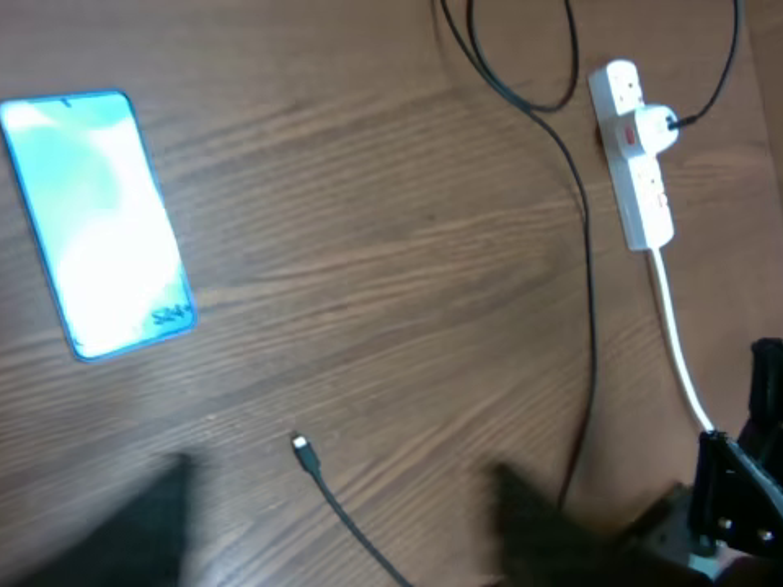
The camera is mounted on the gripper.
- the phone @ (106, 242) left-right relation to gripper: left
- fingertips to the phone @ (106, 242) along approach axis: 23 cm
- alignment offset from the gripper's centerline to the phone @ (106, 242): left by 15 cm / down by 4 cm
